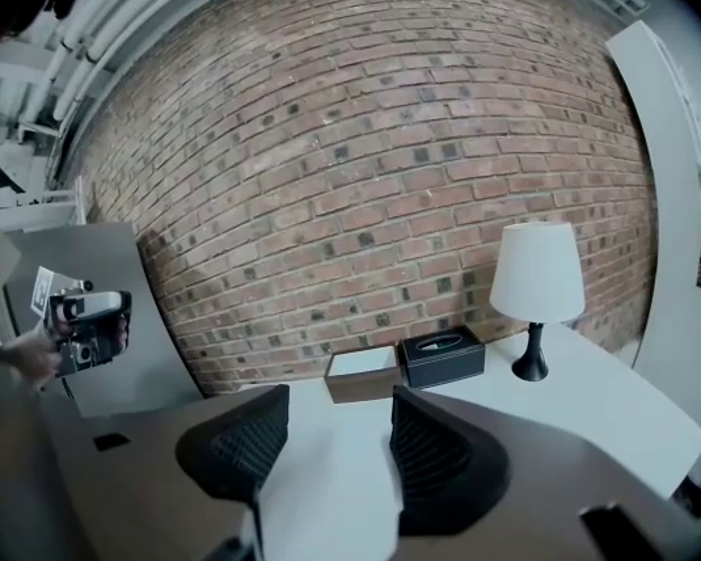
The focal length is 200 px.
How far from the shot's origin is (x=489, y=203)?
0.480 m

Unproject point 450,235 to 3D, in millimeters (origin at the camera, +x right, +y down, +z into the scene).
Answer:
(275, -127, 510)

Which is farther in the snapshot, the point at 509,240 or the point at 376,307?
the point at 376,307

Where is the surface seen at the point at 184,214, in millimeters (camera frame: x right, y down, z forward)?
(-581, -242, 552)

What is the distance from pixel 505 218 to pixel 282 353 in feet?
2.725

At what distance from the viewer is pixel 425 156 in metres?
0.469

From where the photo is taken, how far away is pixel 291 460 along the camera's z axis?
34.5 centimetres

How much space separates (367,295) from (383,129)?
0.466 metres

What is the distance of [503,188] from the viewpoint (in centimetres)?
46.5

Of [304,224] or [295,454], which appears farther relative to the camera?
[304,224]

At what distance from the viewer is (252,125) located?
1.556ft

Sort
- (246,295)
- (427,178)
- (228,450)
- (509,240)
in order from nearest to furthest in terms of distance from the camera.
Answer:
(228,450)
(509,240)
(427,178)
(246,295)

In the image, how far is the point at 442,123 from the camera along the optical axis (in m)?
0.441

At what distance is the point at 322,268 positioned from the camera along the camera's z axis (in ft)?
1.834

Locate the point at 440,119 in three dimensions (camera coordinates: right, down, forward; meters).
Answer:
(0.250, -0.445, 0.439)

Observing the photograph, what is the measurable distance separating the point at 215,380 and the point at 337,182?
3.053 ft

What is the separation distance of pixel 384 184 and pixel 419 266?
0.799 feet

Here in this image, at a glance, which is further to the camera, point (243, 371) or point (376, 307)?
point (243, 371)

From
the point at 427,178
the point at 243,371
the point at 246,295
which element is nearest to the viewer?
the point at 427,178

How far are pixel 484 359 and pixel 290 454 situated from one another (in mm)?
542

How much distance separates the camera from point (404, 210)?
1.663 ft

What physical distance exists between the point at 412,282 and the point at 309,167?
42.9 cm

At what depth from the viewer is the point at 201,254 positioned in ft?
1.905
